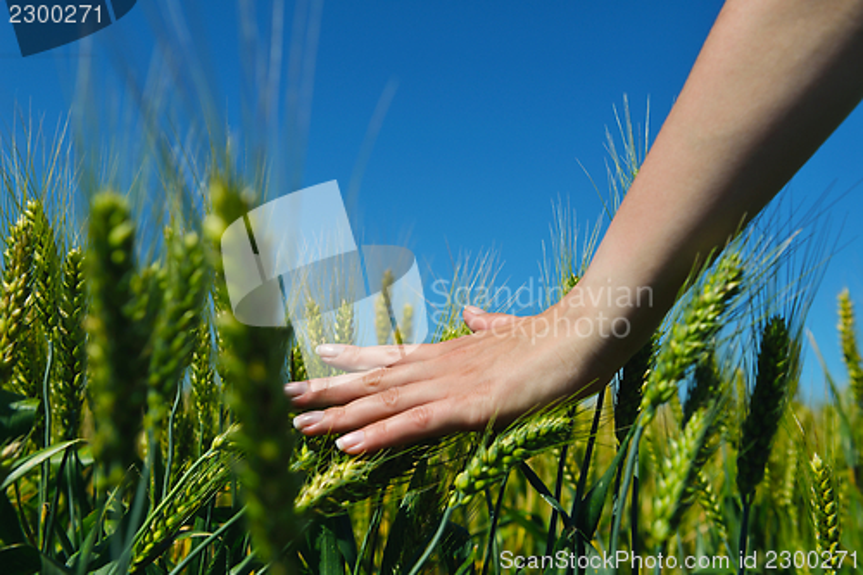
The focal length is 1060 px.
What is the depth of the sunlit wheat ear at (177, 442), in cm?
65.9
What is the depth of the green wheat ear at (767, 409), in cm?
58.7
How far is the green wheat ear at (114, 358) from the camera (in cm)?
42.8
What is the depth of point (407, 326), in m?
0.88
